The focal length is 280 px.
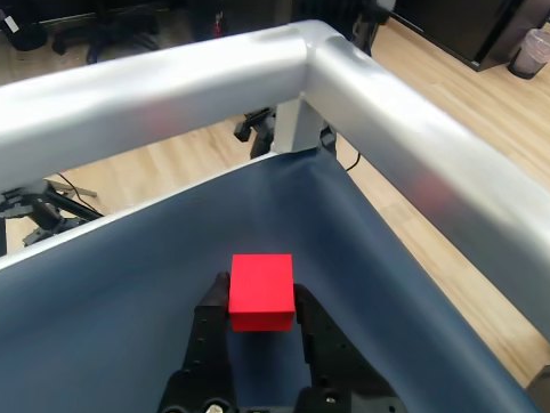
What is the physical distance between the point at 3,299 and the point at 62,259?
0.103ft

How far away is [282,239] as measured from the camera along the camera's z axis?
18.6 cm

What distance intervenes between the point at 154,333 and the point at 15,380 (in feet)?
0.20

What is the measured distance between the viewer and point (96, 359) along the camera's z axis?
0.13 metres

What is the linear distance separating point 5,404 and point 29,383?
11 millimetres

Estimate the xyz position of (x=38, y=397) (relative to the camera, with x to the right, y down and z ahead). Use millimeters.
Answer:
(-108, 87, 120)

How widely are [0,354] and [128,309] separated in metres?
0.06

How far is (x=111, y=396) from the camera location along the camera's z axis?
12.4 centimetres

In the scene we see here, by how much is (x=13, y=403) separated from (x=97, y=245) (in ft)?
0.27

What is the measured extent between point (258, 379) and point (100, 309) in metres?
0.09

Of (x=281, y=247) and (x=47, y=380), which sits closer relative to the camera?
(x=47, y=380)

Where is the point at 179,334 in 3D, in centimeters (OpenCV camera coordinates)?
(-5.0, 6.8, 14.3)

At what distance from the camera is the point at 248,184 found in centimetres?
20.8

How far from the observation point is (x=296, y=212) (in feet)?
0.66

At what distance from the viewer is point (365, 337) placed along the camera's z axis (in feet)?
0.51

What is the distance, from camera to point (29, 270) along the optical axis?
5.96 inches

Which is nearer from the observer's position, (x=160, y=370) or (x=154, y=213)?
(x=160, y=370)

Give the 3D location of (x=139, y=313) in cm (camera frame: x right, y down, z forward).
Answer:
(-7.3, 5.8, 14.7)

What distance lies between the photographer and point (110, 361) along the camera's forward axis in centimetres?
13.2

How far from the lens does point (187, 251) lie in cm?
17.1
